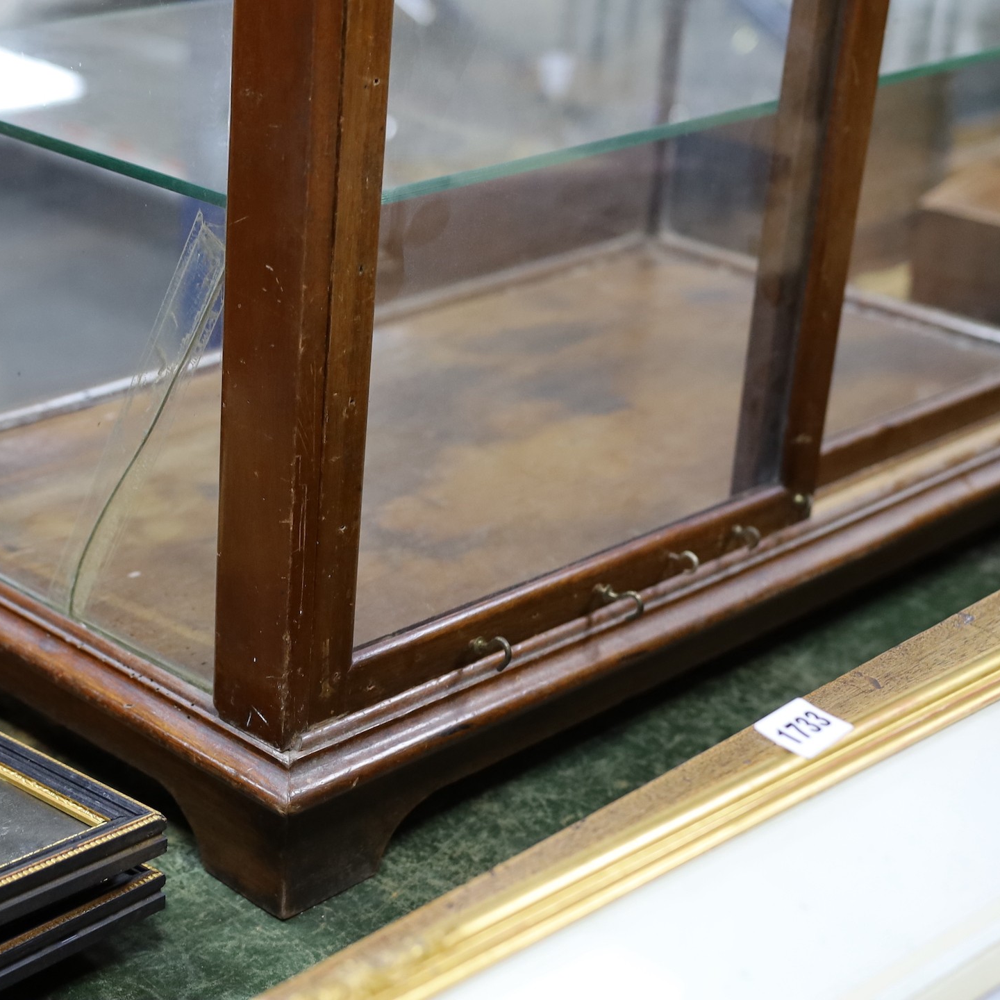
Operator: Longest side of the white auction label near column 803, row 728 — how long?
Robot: 4.2cm
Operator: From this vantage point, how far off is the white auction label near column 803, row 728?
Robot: 103.7cm
